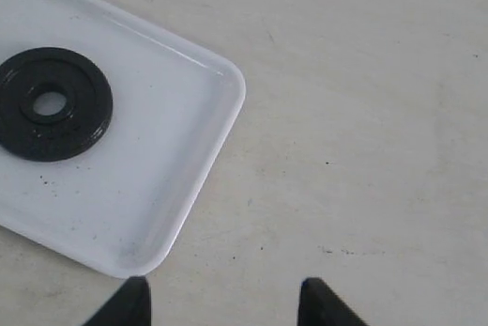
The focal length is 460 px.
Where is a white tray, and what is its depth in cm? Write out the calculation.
Location: (109, 207)
Edges: (3, 225), (106, 4)
Size in pixels = sqrt((106 - 3)**2 + (225 - 4)**2) = 244 px
True size ~ 19.6 cm
Distance = focal length * true size / size in pixels = 460 * 19.6 / 244 = 37.0 cm
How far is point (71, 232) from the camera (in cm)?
32.7
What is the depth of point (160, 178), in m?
0.348
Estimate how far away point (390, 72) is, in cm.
40.9
